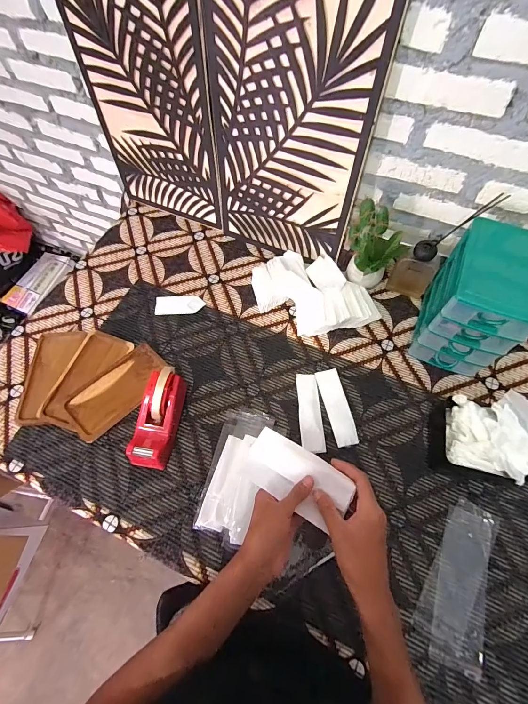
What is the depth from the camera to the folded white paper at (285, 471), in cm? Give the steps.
Edges: (251, 446), (346, 512)
True size parallel to the image plane ≈ 15.8 cm
Apparent size = sqrt((346 - 251)^2 + (512 - 446)^2) = 116 px
Focal length ≈ 330 px
Distance from the camera = focal length * true size / apparent size = 330 * 15.8 / 116 = 44.9 cm
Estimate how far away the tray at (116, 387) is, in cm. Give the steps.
Edges: (75, 430), (163, 360)
True size parallel to the image plane ≈ 22.3 cm
Apparent size = sqrt((163 - 75)^2 + (430 - 360)^2) = 112 px
Distance from the camera = focal length * true size / apparent size = 330 * 22.3 / 112 = 65.7 cm
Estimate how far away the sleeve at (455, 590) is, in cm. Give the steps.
Edges: (464, 499), (446, 667)
True size parallel to the image plane ≈ 26.1 cm
Apparent size = sqrt((464 - 446)^2 + (667 - 499)^2) = 169 px
Distance from the camera = focal length * true size / apparent size = 330 * 26.1 / 169 = 51.0 cm
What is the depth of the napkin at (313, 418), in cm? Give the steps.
Edges: (304, 374), (314, 454)
True size parallel to the image plane ≈ 15.4 cm
Apparent size = sqrt((314 - 304)^2 + (454 - 374)^2) = 81 px
Distance from the camera = focal length * true size / apparent size = 330 * 15.4 / 81 = 62.7 cm
